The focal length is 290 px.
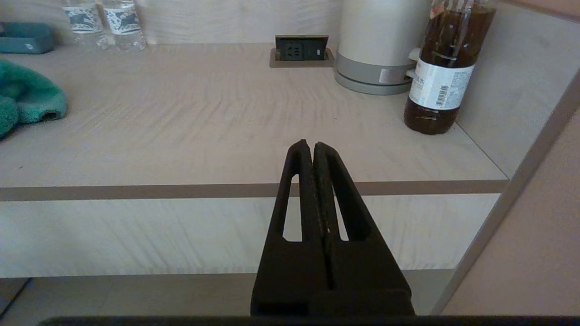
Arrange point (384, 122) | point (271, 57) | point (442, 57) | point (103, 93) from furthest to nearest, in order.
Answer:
point (271, 57) → point (103, 93) → point (384, 122) → point (442, 57)

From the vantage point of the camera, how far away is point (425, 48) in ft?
1.078

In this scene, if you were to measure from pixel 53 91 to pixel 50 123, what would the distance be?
65 mm

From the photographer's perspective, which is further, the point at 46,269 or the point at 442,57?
the point at 46,269

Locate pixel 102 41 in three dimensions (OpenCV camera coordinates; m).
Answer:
(-0.431, -0.279, 0.661)

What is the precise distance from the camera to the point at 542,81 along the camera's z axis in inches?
10.55

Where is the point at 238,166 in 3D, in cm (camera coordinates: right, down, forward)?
(-6.0, 0.3, 33.0)

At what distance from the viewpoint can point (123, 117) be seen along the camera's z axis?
42.4 cm

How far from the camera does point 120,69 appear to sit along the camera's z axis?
0.576m

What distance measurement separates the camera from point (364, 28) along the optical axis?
1.405 feet

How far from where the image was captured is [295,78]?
53.3cm

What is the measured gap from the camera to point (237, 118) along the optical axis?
1.375ft

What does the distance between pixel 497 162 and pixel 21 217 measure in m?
0.528

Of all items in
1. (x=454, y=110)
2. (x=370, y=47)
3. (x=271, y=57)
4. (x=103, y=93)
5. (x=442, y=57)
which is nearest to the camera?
(x=442, y=57)

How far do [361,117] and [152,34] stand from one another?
1.856ft

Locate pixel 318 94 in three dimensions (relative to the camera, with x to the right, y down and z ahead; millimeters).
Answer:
(44, -113, 475)

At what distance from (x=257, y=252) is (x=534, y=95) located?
0.337 meters

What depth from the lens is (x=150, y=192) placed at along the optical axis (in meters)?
0.306

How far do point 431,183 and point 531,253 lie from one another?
0.429 ft

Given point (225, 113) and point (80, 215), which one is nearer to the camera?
point (80, 215)

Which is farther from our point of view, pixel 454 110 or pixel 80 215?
pixel 454 110

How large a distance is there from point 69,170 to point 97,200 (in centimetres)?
6.1

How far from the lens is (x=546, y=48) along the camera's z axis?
26.3 centimetres
